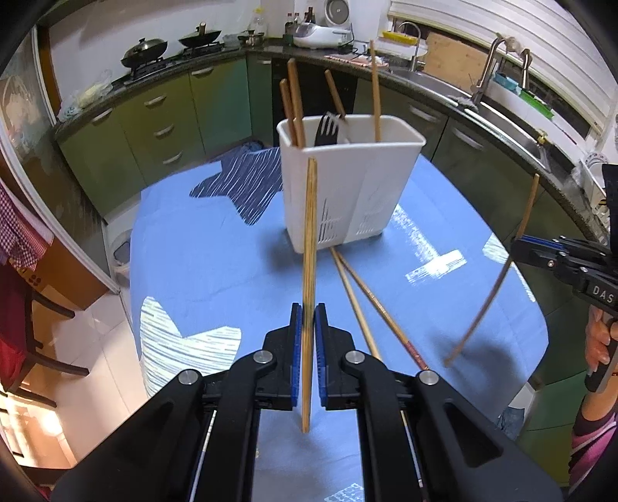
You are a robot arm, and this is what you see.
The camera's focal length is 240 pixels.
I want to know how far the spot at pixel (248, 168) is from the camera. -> 0.409 m
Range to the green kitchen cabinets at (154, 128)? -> 1.062 m
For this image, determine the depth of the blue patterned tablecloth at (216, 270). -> 0.290 m
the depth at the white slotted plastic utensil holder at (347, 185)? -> 0.222 m
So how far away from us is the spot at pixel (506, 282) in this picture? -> 0.294 m
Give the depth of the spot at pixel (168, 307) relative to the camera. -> 0.257 m
